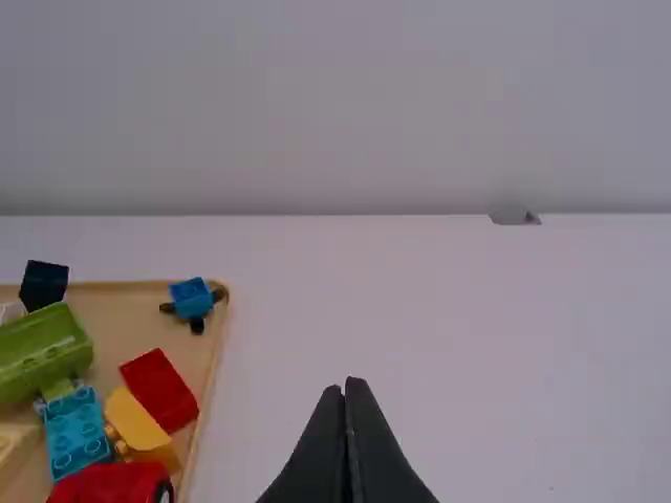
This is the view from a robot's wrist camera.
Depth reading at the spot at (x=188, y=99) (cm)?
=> Roughly 50.1cm.
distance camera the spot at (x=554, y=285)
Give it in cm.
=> Roughly 43.7cm.
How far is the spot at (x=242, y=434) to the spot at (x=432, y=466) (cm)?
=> Roughly 13.3cm.
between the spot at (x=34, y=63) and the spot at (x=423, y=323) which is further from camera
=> The spot at (x=34, y=63).
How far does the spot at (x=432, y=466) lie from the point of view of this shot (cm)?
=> Roughly 27.0cm.
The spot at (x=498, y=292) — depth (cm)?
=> Roughly 42.5cm.
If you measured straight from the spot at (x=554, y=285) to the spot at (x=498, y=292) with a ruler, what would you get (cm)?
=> Roughly 6.6cm.
